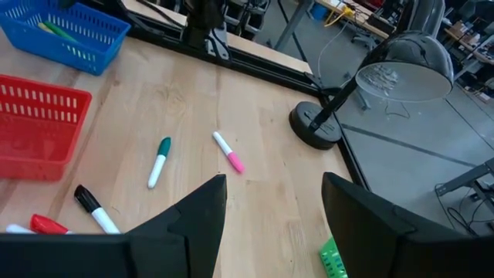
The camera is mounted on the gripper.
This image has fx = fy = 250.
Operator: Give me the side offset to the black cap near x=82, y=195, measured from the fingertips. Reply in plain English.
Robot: Should be 20.2 cm to the left.
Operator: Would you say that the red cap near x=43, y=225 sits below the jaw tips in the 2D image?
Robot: Yes.
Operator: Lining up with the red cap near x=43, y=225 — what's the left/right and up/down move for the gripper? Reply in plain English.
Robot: Move the gripper 22.1 cm to the left and 11.5 cm down.
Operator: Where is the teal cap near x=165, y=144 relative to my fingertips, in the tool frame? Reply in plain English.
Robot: In the gripper frame, the offset from the fingertips to the teal cap near x=165, y=144 is 13.7 cm to the left, 8.3 cm down and 25.5 cm forward.
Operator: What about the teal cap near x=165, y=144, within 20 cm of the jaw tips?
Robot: no
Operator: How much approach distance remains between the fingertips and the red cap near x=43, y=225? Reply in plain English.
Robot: Estimated 11.0 cm.
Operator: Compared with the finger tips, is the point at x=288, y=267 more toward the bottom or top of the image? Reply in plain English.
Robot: The point at x=288, y=267 is closer to the bottom edge than the finger tips.
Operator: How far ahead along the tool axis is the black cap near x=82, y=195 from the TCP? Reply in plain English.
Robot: Looks like 14.8 cm.
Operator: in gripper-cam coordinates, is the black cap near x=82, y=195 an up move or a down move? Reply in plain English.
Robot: Nudge it down.
